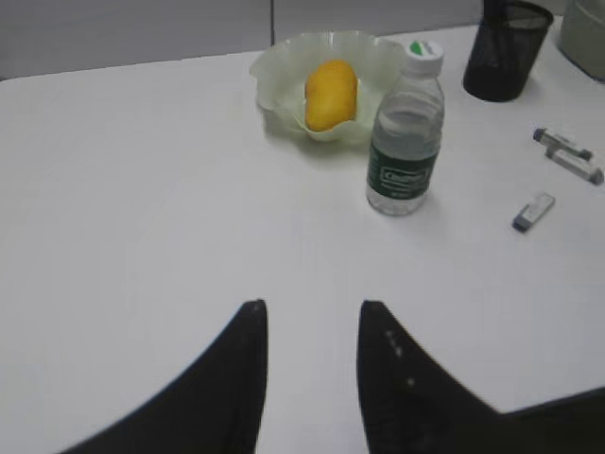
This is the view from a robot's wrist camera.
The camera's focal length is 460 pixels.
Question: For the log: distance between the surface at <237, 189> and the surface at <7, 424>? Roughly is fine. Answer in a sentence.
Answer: The distance separating the surface at <237, 189> and the surface at <7, 424> is roughly 27 centimetres.

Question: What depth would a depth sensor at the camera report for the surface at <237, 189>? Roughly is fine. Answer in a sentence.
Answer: In this image, the depth of the surface at <237, 189> is roughly 49 centimetres.

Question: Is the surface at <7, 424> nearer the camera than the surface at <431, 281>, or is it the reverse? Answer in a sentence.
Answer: Of the surface at <7, 424> and the surface at <431, 281>, nearest the camera position is the surface at <7, 424>.

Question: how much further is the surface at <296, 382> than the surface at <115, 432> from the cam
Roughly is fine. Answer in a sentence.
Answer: Subtracting the depth of the surface at <115, 432> from that of the surface at <296, 382> gives 28 centimetres.

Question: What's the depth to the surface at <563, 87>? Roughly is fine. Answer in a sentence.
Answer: The surface at <563, 87> appears at a camera distance of 61 centimetres.

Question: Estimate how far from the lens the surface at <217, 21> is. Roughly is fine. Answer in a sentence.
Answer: The range from the camera to the surface at <217, 21> is 64 centimetres.

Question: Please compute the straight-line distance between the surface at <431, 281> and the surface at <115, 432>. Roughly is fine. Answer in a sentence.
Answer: The segment joining the surface at <431, 281> and the surface at <115, 432> has a length of 37 centimetres.

